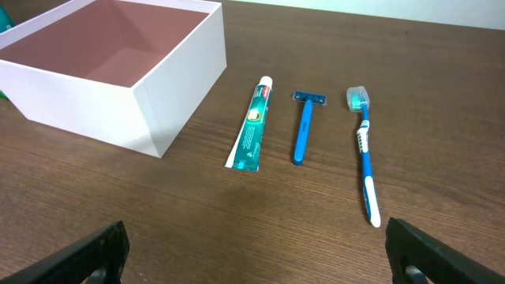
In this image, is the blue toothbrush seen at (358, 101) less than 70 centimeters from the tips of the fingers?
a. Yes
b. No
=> a
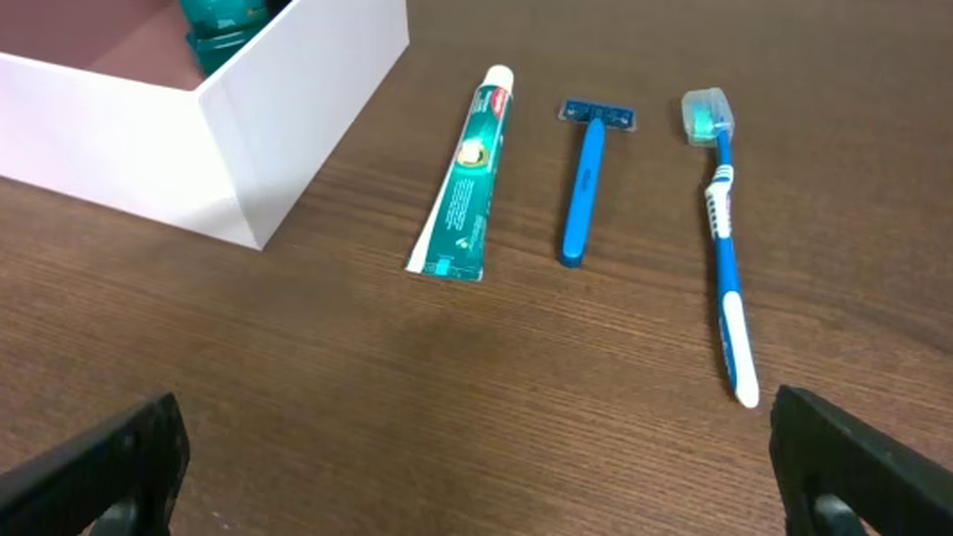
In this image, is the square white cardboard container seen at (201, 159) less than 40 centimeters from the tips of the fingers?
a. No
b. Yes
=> b
